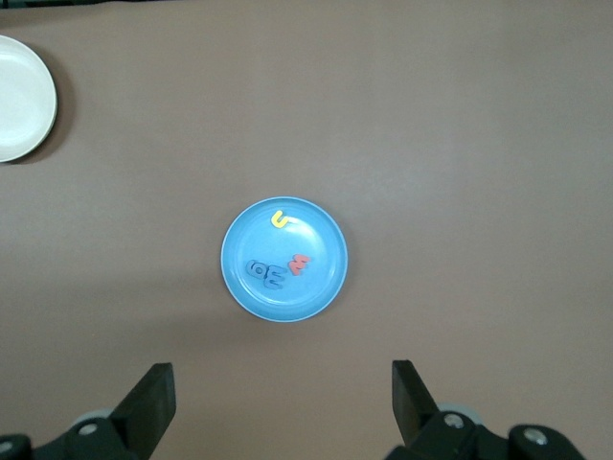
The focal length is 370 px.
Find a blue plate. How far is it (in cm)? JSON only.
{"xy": [283, 248], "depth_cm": 59.5}
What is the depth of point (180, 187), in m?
0.601
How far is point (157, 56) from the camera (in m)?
0.595
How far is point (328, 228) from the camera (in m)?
0.586
